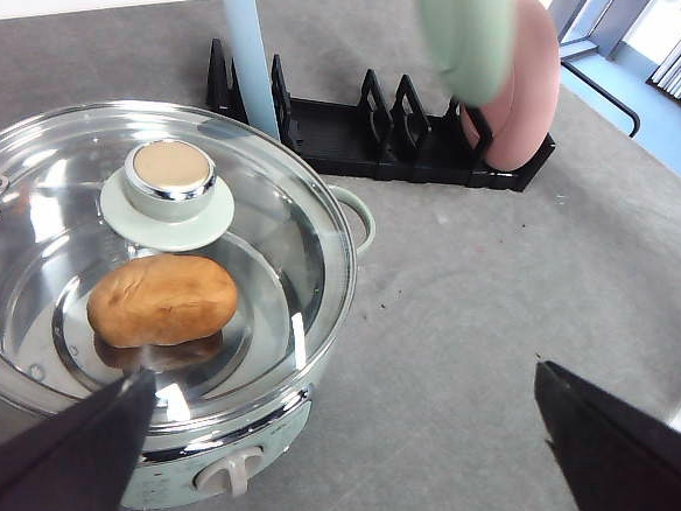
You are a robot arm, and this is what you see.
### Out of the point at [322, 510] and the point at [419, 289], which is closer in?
The point at [322, 510].

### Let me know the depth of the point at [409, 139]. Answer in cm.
65.2 centimeters.

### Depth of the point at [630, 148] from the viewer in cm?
86.8 centimeters.

